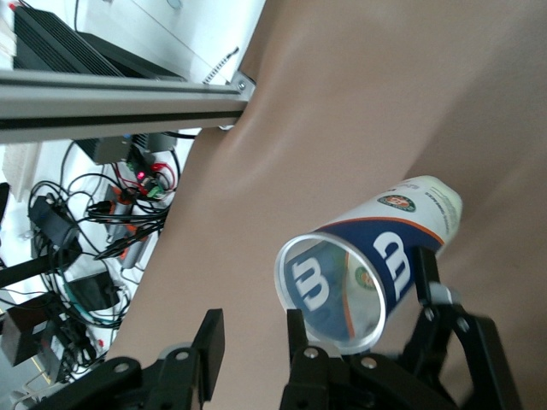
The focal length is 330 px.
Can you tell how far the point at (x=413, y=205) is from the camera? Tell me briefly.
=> Approximately 259 mm.
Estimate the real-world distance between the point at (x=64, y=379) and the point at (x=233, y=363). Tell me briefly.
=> Roughly 846 mm in a straight line.
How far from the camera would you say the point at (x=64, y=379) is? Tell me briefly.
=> Around 1086 mm.
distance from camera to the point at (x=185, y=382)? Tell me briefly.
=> That's 97 mm.
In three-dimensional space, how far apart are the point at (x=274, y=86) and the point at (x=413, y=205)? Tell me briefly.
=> Looks like 239 mm.
